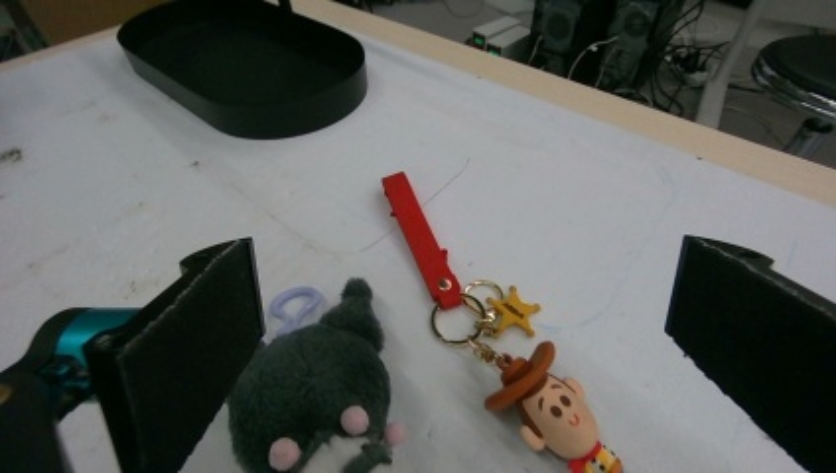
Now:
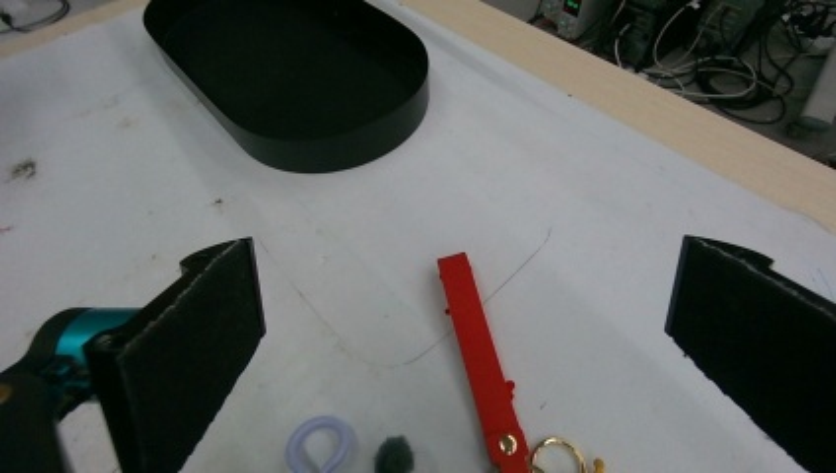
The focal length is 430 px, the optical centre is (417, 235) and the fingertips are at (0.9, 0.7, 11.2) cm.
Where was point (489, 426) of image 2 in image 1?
[429, 277]
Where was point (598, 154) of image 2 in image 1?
[502, 111]
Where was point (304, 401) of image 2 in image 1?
[281, 281]
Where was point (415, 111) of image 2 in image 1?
[356, 91]
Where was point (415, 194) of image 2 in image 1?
[361, 145]
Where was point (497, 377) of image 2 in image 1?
[434, 247]
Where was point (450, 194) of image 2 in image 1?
[389, 143]
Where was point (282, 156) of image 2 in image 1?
[250, 124]
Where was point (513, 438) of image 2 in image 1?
[448, 281]
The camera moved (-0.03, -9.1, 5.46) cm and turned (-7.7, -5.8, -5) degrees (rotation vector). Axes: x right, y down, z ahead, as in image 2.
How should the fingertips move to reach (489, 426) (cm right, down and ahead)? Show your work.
Match in image 1: (429, 277)
Lens distortion: small
Without the rotation = (429, 277) rotated by (7.7, 5.8, 5) degrees = (471, 222)
Shift in y = 222 − 426 = -204 px
Pixels from centre = 222 − 235 = -13 px
Depth = (focal length × move down − pixels from centre × move ahead) / shift = (430 × (-9.1) − (-13) × 5.46) / (-204) = (-3913 − (-70.98)) / (-204) = -3842.02 / (-204) = 18.8 cm
Right of the camera = (x − centre x) × depth / focal length = (489 − 417) × 18.8 / 430 = 3.1 cm
Down from the camera = (y − centre y) × depth / focal length = (426 − 235) × 18.8 / 430 = 8.4 cm
Offset = (right, down, depth) − fingertips = (3.1, 8.4, 18.8) − (0.9, 0.7, 11.2) = (2.2, 7.7, 7.6) cm
Between the fingers? no
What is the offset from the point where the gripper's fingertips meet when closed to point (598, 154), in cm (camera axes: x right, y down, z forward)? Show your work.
Match in image 1: (502, 111)
Lens distortion: small
Without the rotation = (502, 111) rotated by (7.7, 5.8, 5) degrees = (568, 52)
Shift in y = 52 − 154 = -102 px
Pixels from centre = 52 − 235 = -183 px
Depth = (focal length × move down − pixels from centre × move ahead) / shift = (430 × (-9.1) − (-183) × 5.46) / (-102) = (-3913 − (-999.18)) / (-102) = -2913.82 / (-102) = 28.6 cm
Right of the camera = (x − centre x) × depth / focal length = (598 − 417) × 28.6 / 430 = 12.0 cm
Down from the camera = (y − centre y) × depth / focal length = (154 − 235) × 28.6 / 430 = -5.4 cm
Offset = (right, down, depth) − fingertips = (12.0, -5.4, 28.6) − (0.9, 0.7, 11.2) = (11.1, -6.1, 17.4) cm
Between the fingers? no
